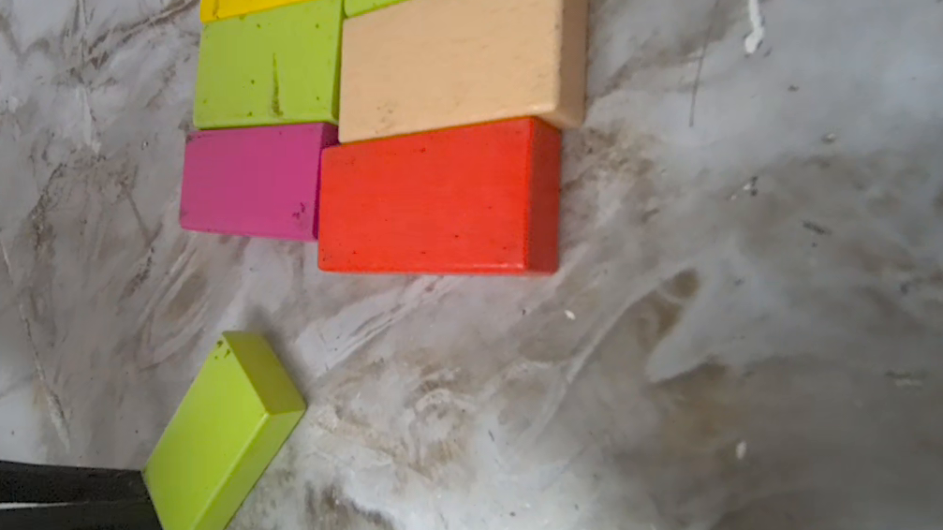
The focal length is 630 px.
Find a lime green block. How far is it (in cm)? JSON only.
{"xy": [242, 405], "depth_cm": 17.4}
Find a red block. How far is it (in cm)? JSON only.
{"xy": [442, 202], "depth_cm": 13.6}
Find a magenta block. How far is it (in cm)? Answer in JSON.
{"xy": [248, 168], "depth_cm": 17.5}
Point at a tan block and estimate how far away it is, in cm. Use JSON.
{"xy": [466, 54], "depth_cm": 13.4}
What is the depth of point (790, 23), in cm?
11.2
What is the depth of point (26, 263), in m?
0.289
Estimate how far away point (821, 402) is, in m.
0.107
